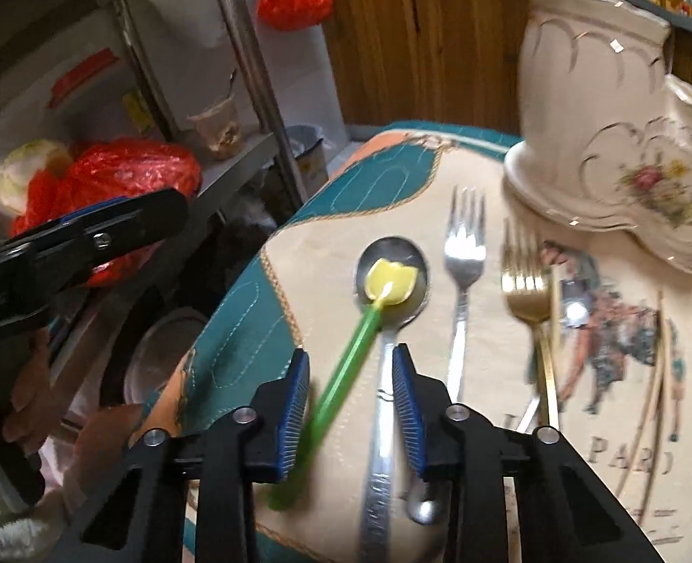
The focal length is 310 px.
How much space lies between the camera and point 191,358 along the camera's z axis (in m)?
0.154

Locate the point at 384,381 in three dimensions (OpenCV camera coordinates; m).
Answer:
(0.018, 0.045, 0.134)

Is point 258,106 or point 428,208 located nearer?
point 428,208

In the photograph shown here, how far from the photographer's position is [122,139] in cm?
34.2

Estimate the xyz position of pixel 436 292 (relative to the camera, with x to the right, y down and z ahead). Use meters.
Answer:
(0.048, 0.006, 0.158)

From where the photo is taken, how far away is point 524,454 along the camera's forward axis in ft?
0.213

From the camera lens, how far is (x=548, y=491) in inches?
1.82

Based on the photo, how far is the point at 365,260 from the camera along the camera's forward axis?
0.561ft

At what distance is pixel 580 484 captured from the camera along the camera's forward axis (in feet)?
0.151

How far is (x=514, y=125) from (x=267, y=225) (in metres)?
0.862

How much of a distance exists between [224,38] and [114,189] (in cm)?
48.9

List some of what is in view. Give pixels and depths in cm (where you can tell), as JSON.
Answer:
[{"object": "cream ceramic holder", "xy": [617, 149]}, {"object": "green-stemmed yellow tulip-shaped plastic stick", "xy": [347, 355], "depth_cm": 14.1}]

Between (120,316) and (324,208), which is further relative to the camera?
(120,316)

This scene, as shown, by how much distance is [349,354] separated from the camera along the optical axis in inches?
5.54

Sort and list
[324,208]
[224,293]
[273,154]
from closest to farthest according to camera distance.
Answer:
[324,208], [273,154], [224,293]

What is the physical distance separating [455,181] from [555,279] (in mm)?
101

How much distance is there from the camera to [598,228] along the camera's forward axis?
13.8 cm

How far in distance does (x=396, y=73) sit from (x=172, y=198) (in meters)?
1.093
